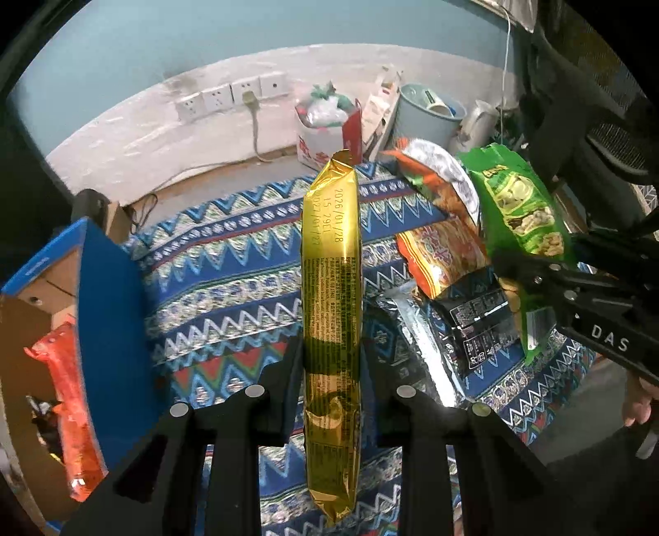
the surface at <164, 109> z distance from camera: 495 millimetres
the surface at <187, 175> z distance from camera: 748 millimetres
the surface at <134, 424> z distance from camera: 133 millimetres
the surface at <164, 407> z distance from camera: 187 millimetres
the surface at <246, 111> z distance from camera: 635 millimetres
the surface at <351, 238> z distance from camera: 115 millimetres
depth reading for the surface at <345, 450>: 109 millimetres
